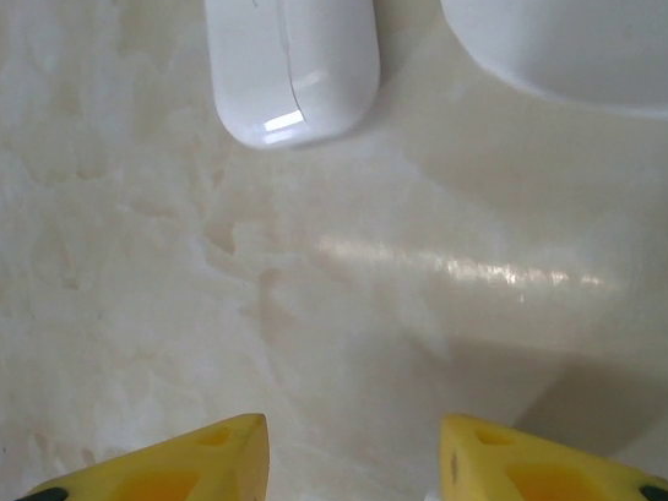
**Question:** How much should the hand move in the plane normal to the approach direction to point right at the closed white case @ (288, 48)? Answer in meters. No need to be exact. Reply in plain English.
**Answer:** Go 0.01 m left and 0.07 m up.

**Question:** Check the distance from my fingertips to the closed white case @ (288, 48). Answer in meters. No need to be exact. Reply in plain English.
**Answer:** About 0.08 m straight-line.

